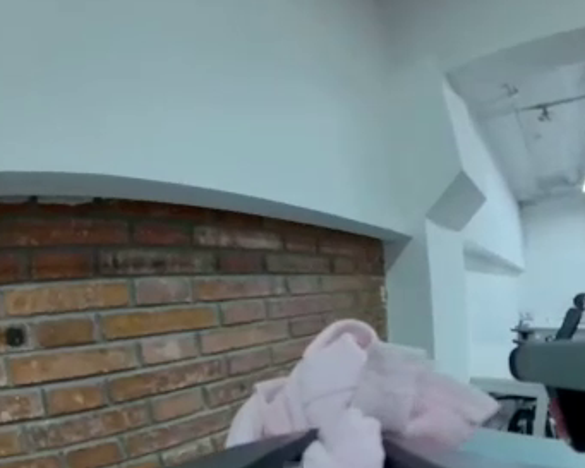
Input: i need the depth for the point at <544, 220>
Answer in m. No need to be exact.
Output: 3.65 m
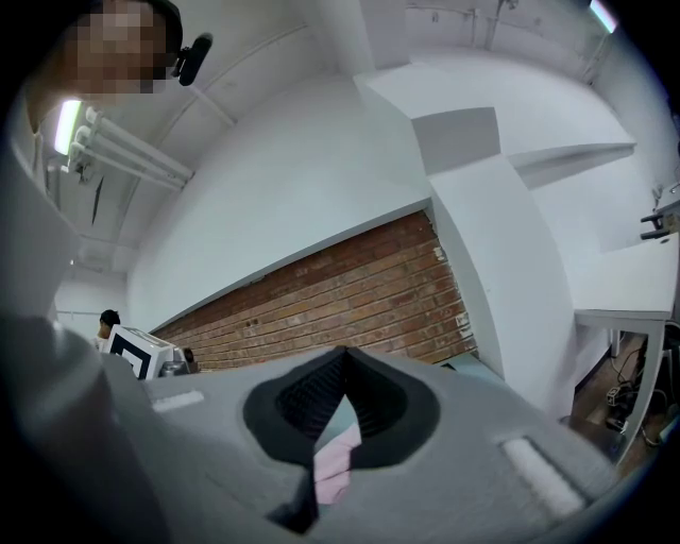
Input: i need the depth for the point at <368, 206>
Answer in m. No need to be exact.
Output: 0.63 m
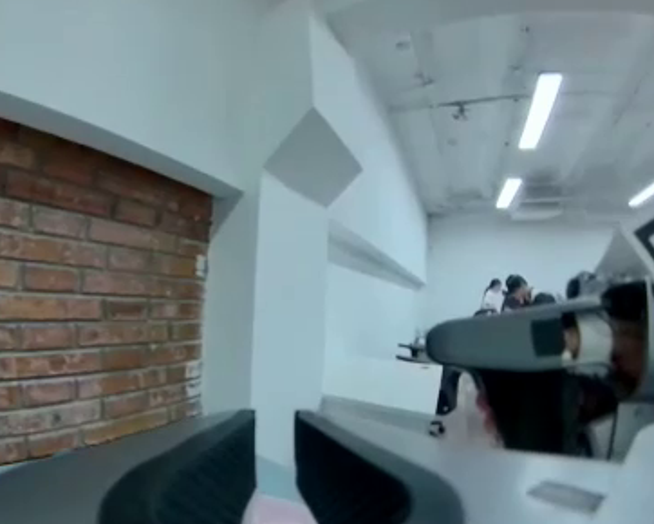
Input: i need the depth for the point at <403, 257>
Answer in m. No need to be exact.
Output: 2.82 m
